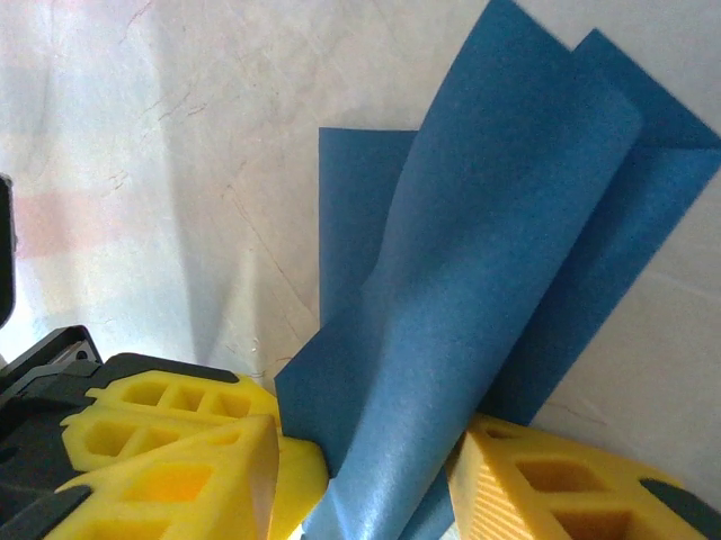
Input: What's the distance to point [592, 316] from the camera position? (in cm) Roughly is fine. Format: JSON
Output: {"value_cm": 7}
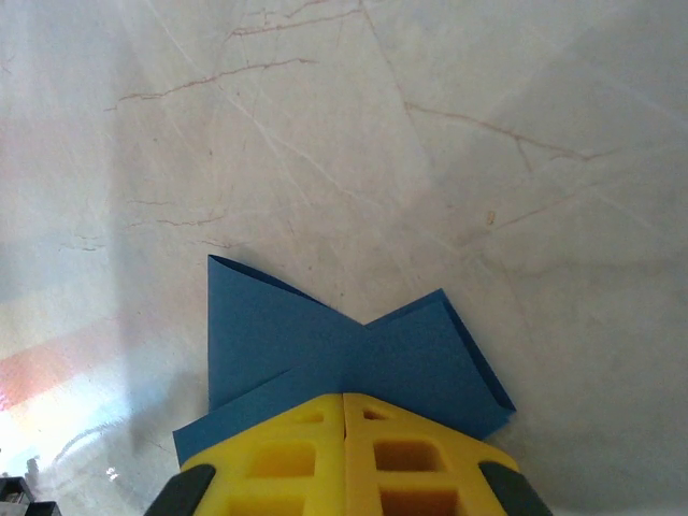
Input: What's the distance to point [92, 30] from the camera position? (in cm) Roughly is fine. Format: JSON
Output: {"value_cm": 11}
